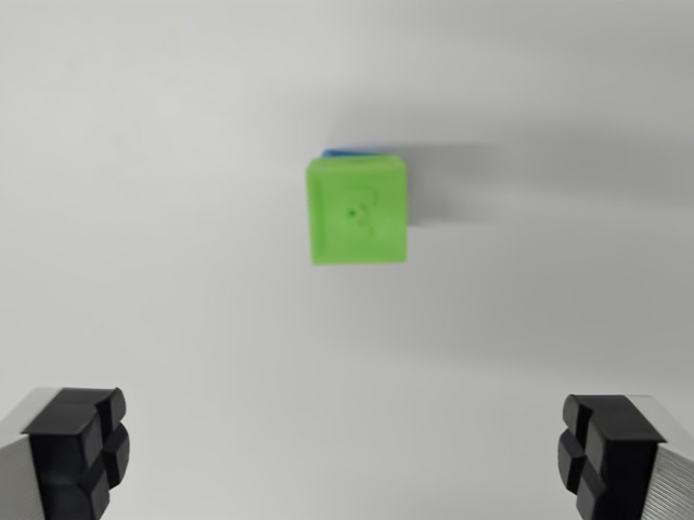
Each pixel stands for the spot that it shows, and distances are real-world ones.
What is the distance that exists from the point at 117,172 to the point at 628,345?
40.6 centimetres

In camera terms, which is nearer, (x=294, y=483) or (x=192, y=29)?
(x=192, y=29)

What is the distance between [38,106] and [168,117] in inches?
3.55

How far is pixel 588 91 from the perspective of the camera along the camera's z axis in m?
0.377

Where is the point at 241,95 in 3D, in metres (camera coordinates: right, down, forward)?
(-0.079, -0.115, 0.381)

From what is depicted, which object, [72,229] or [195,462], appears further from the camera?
[195,462]

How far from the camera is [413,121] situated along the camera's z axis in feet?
1.262

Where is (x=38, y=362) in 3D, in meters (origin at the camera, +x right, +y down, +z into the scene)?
(-0.253, 0.080, 0.442)

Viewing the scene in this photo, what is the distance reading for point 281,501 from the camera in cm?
47.7

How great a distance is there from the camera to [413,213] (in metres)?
0.403

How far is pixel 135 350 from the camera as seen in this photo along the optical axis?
438mm

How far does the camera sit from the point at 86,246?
413mm

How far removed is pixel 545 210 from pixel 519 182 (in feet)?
0.095

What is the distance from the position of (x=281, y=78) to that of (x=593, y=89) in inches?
8.39

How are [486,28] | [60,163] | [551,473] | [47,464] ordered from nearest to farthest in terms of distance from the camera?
[47,464]
[486,28]
[60,163]
[551,473]

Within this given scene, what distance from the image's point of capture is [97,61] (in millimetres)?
376

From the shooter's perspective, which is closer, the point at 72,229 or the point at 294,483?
the point at 72,229

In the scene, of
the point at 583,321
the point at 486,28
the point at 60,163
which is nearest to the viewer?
the point at 486,28

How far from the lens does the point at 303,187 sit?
39.9 centimetres

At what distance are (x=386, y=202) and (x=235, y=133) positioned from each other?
14.8cm

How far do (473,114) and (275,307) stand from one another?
0.668 feet

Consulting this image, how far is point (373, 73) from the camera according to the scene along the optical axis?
376mm

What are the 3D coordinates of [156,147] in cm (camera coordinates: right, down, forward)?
(-14.1, -8.1, 39.2)
